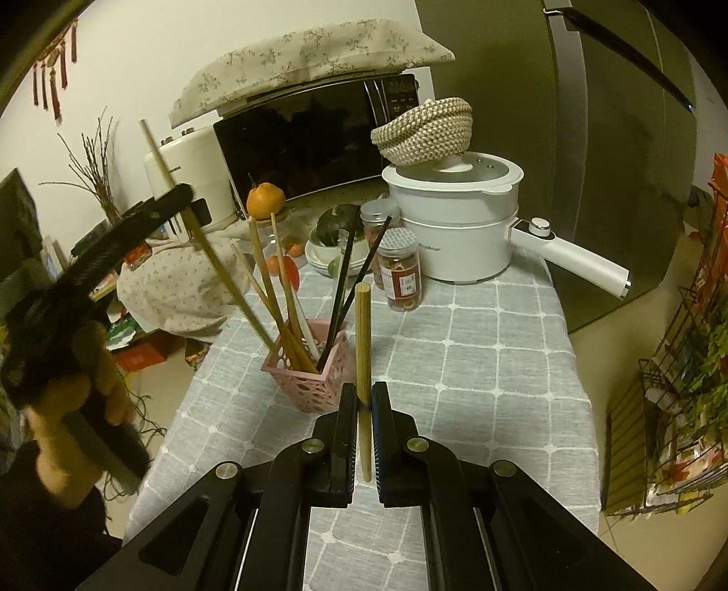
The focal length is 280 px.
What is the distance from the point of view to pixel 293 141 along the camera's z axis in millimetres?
487

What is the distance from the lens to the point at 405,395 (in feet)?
1.094

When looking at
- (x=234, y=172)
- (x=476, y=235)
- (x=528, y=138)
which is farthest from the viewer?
(x=234, y=172)

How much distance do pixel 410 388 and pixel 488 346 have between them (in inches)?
4.81

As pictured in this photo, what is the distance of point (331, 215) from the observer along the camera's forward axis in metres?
0.496

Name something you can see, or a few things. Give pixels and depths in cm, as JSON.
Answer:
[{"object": "white pot", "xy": [460, 232], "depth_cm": 37.0}, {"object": "shorter wooden chopstick", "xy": [363, 337], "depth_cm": 10.9}, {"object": "desk", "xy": [478, 364], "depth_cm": 34.1}]

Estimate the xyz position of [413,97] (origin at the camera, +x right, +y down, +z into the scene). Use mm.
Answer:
(104, -483, 461)

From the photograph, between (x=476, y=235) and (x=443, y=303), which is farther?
(x=443, y=303)

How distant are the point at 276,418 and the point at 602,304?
0.910 metres

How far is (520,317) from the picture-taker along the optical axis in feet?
1.232

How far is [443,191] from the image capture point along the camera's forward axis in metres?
0.326

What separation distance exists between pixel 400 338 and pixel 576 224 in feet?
1.319

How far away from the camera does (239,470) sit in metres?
0.063

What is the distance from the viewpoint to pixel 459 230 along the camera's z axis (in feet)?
1.211

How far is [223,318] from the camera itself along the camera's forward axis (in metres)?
0.727

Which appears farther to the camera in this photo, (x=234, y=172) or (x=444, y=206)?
(x=234, y=172)

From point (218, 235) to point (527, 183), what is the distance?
2.452ft

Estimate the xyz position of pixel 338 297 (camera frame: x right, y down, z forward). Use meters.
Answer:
(-0.026, -0.021, 0.260)
